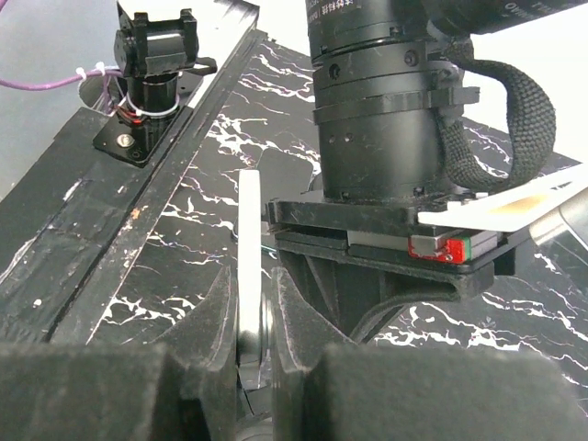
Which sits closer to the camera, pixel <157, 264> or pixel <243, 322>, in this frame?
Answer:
Pixel <243, 322>
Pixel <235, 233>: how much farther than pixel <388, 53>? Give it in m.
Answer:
0.298 meters
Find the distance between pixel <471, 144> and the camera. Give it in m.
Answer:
0.660 meters
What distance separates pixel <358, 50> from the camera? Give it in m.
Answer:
0.148 meters
